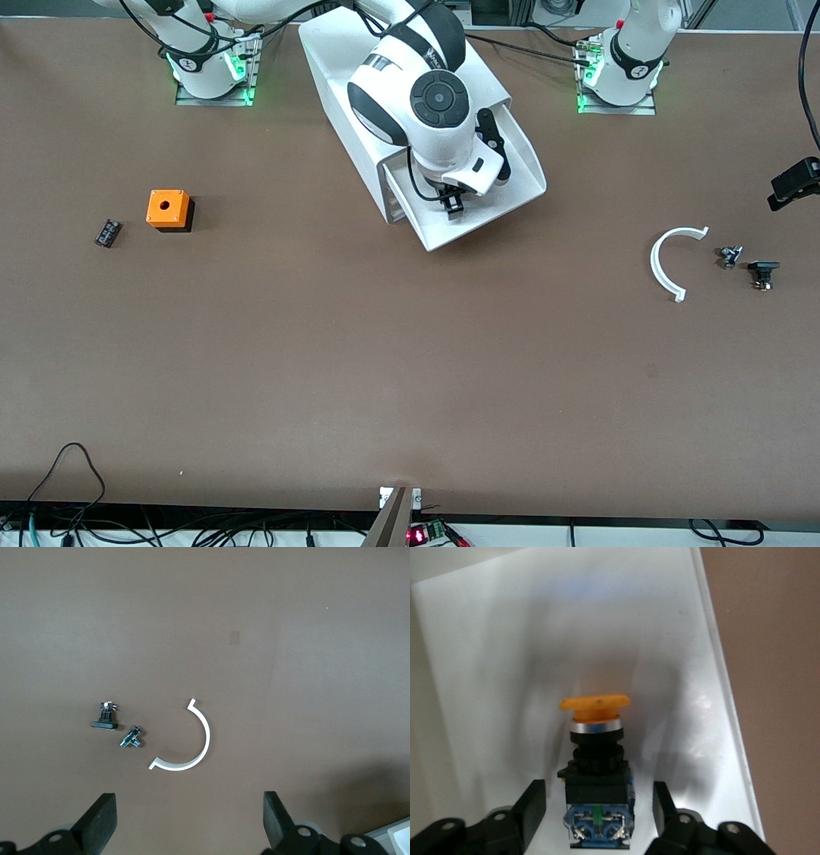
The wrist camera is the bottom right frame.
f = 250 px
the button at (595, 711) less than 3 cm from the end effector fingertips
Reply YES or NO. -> NO
